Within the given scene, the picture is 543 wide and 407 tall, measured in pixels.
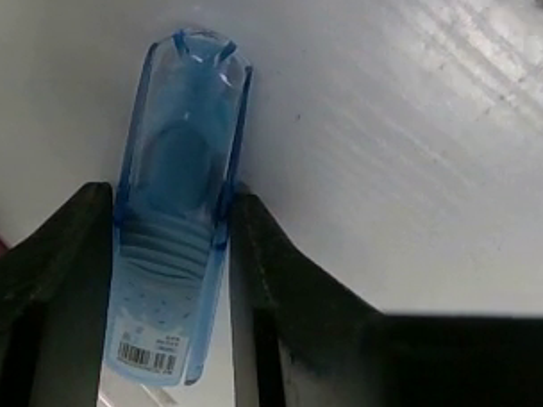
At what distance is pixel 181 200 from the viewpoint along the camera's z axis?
0.443ft

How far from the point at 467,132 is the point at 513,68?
0.015 metres

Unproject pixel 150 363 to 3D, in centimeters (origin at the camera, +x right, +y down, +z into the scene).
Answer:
(-2.6, 3.3, 15.0)

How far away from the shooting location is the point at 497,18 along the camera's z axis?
0.416 feet

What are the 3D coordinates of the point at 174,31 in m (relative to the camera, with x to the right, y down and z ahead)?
(-0.018, -0.033, 0.129)

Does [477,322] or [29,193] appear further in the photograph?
[29,193]

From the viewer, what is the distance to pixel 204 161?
0.434 ft

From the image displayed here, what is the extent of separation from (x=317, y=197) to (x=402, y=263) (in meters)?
0.025

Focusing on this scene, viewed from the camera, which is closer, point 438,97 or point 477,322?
point 477,322

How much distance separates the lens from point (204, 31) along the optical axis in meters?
0.129

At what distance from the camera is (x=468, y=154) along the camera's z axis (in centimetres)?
14.2

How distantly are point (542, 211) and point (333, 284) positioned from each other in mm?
70

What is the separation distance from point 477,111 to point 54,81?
0.083 metres

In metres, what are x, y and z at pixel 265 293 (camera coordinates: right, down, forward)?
(-0.001, 0.011, 0.091)

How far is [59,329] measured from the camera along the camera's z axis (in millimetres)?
87

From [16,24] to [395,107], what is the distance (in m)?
0.075

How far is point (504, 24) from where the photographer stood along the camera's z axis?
5.02 inches

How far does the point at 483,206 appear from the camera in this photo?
0.487 feet

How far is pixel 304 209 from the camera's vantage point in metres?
0.150
